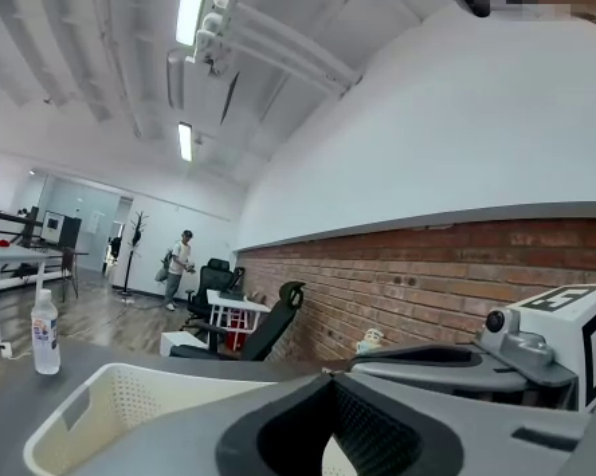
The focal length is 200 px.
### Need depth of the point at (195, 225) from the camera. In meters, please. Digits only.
4.62

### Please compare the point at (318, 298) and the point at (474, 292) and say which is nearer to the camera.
point at (474, 292)

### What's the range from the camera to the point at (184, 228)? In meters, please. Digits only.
4.52

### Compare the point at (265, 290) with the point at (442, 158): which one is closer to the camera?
point at (442, 158)

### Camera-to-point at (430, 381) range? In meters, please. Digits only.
0.08

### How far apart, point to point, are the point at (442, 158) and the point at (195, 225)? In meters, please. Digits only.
4.92

